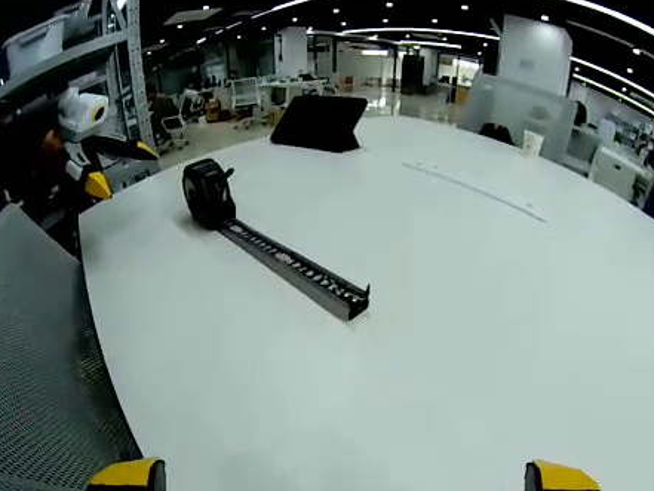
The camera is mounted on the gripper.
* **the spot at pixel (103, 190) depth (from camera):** 33.3 centimeters
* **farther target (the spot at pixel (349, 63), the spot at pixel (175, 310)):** the spot at pixel (349, 63)
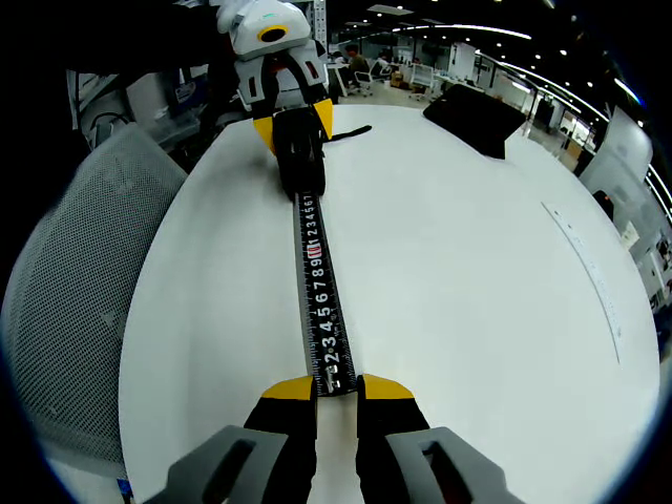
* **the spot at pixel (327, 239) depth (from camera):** 17.9 centimeters
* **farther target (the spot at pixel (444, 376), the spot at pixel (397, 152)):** the spot at pixel (397, 152)
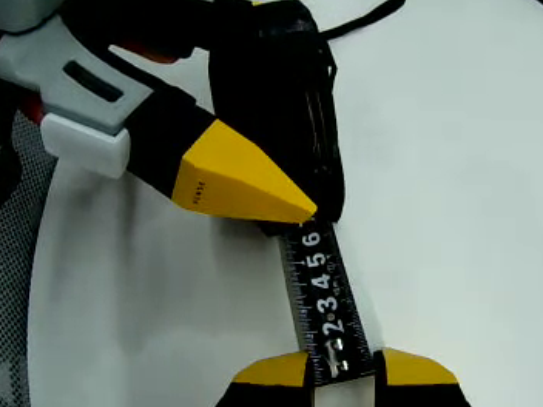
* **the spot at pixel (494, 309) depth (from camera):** 11.4 centimeters
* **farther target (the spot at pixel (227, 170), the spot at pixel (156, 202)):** the spot at pixel (156, 202)
